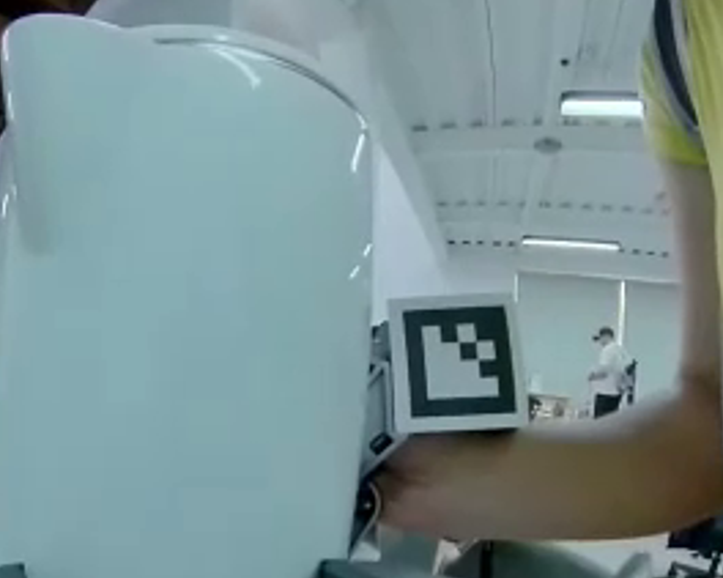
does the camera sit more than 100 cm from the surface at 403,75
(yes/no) yes
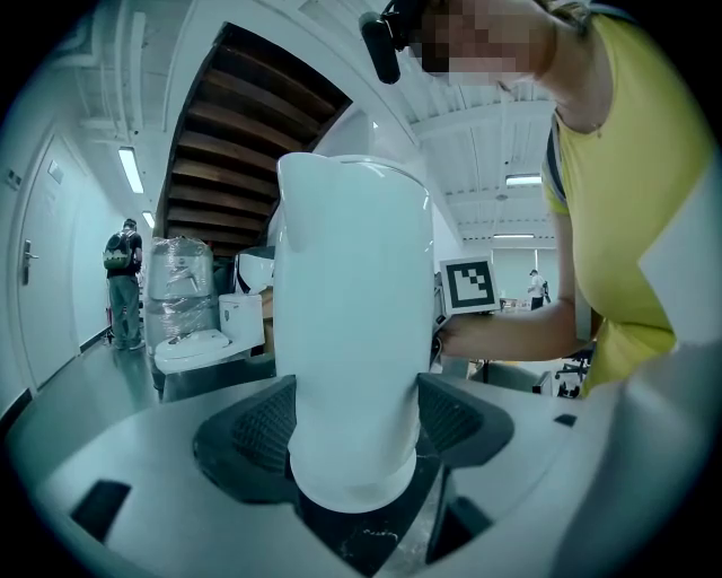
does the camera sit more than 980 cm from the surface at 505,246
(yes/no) no
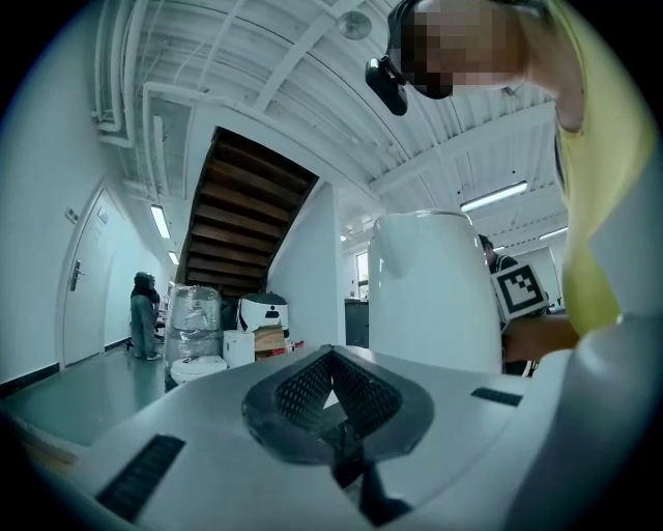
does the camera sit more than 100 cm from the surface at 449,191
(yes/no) yes
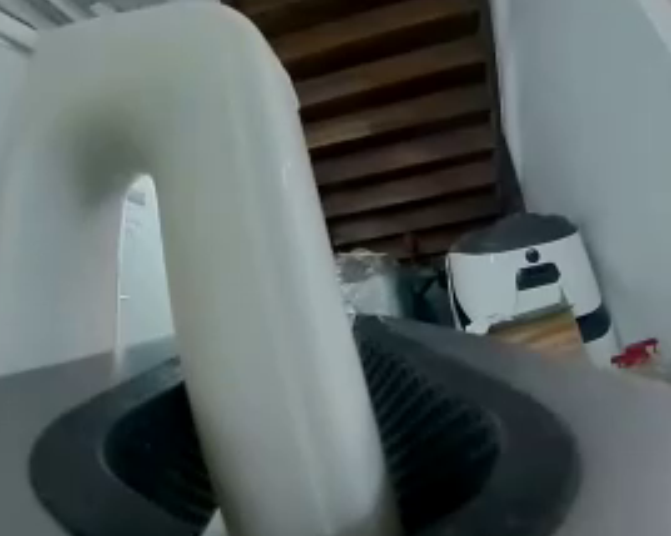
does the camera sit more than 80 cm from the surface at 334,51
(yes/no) yes
